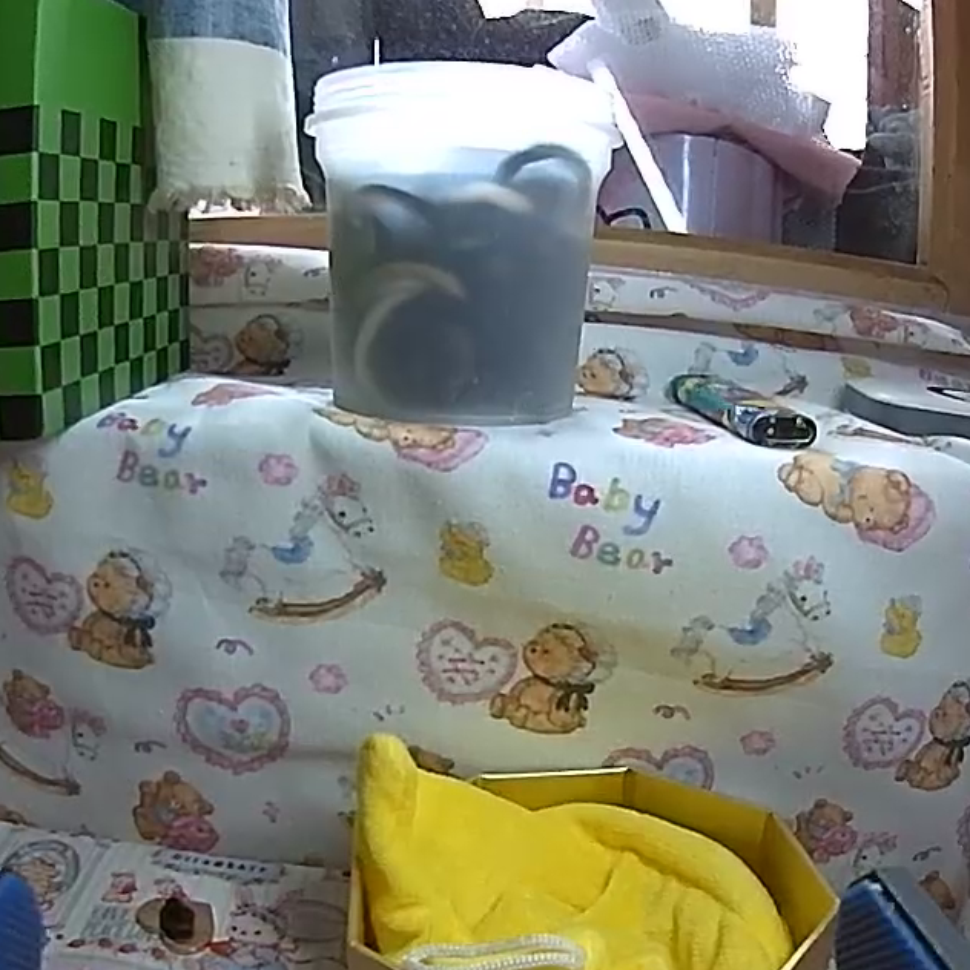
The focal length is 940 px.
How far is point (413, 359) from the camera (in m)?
0.263
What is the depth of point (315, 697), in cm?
27.9
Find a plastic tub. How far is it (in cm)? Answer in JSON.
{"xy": [461, 169], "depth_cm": 23.9}
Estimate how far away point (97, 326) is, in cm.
26.3
